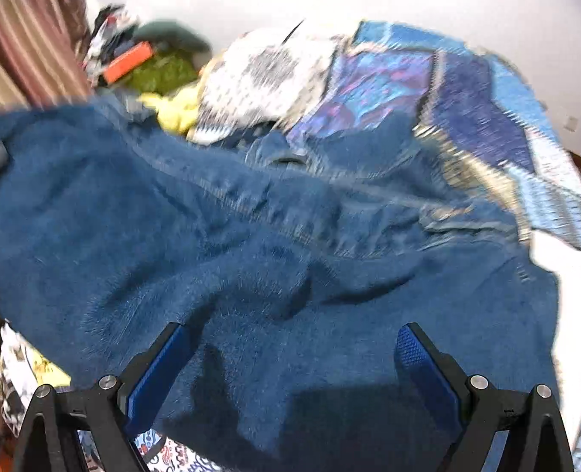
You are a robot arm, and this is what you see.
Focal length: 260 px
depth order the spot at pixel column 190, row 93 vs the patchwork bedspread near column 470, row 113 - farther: The spot at pixel column 190, row 93.
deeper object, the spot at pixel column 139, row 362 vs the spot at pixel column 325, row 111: The spot at pixel column 325, row 111.
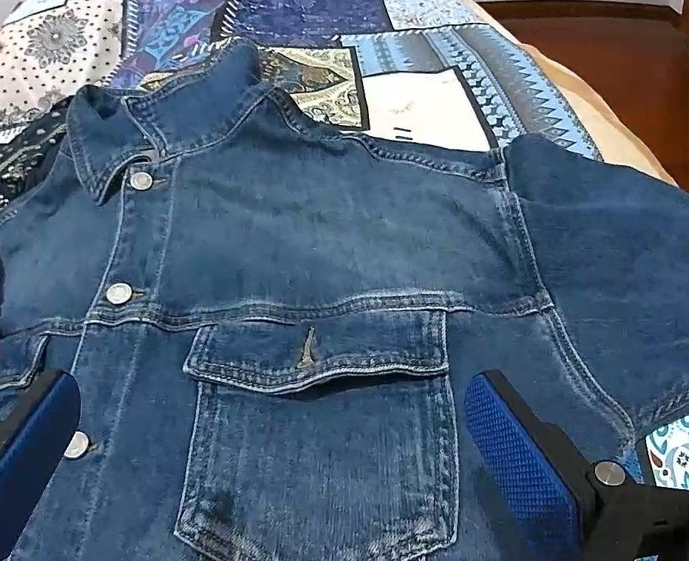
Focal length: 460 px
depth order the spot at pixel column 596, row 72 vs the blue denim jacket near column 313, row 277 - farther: The spot at pixel column 596, row 72.
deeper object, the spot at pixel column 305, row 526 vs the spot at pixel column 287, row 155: The spot at pixel column 287, row 155.
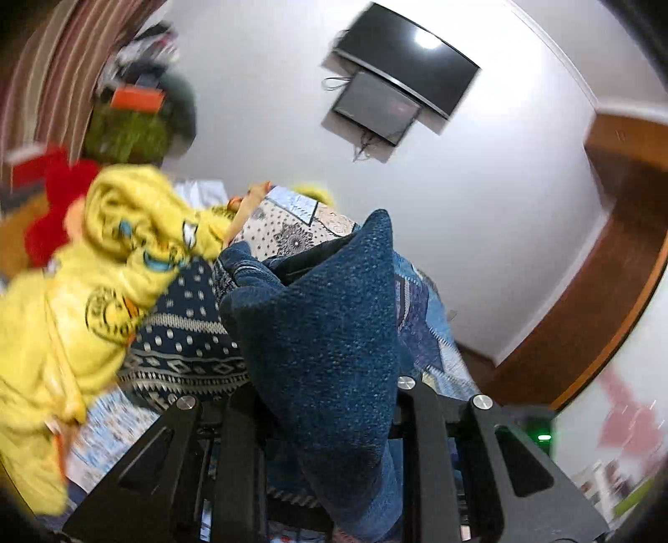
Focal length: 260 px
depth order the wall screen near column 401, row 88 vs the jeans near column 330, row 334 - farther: The wall screen.
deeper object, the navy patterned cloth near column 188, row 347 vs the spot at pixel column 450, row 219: The spot at pixel column 450, row 219.
